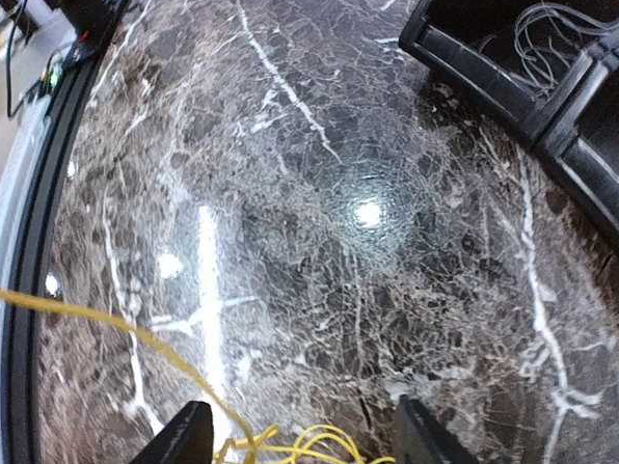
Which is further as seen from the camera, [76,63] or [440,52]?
[76,63]

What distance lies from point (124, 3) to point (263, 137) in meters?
0.438

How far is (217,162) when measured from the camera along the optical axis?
23.9 centimetres

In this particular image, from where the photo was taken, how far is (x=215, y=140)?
24.8cm

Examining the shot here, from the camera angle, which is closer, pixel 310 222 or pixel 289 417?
pixel 289 417

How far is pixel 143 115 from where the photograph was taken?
281mm

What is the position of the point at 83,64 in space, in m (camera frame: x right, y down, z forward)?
(-0.293, -0.220, 0.365)

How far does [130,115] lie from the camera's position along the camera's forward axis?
28.6 cm

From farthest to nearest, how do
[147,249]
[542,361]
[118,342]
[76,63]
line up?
[76,63] > [147,249] > [118,342] > [542,361]

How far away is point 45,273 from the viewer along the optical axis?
230 mm

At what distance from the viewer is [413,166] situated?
20.9 centimetres

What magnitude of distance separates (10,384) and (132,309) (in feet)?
0.470

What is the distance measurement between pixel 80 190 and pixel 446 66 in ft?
0.974

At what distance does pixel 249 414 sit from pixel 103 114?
0.304m

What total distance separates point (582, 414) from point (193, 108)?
337 millimetres

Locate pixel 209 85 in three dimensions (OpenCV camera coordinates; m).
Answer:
(-0.085, -0.126, 0.280)

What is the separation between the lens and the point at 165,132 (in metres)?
0.265

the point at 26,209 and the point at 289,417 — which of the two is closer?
the point at 289,417

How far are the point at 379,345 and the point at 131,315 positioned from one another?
15.1 centimetres

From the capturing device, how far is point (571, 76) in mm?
140

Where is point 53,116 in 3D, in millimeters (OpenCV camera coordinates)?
(-298, -137, 327)

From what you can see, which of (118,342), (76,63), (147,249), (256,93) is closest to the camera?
(118,342)

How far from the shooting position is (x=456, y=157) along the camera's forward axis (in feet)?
0.678
